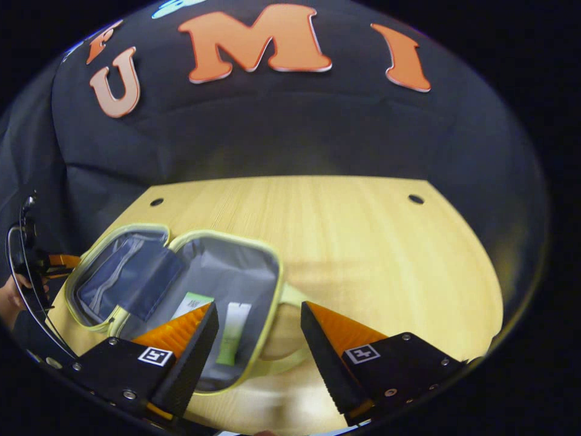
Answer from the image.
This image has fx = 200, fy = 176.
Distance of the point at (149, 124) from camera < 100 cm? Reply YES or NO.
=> YES
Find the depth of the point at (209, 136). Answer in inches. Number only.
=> 18.0
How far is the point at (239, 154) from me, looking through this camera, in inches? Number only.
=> 20.0
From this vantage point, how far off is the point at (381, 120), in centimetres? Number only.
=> 39.5
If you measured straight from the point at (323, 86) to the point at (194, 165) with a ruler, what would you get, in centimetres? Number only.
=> 45.5
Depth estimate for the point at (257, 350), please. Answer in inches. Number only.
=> 6.2
